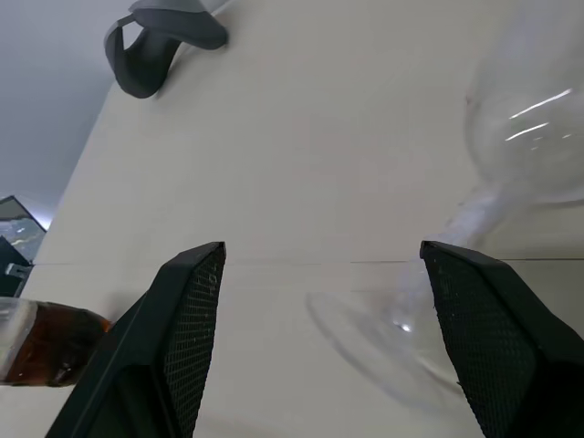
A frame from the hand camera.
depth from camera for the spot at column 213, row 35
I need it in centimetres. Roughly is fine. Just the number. 44
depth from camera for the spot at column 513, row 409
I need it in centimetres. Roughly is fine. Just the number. 6
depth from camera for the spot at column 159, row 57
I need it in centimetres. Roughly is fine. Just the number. 51
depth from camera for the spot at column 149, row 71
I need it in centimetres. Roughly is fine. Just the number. 51
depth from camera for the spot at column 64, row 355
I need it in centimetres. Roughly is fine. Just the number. 31
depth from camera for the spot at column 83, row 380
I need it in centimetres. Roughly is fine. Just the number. 5
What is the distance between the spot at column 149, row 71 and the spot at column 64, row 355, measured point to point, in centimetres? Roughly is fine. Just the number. 39
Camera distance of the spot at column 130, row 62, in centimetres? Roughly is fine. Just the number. 49
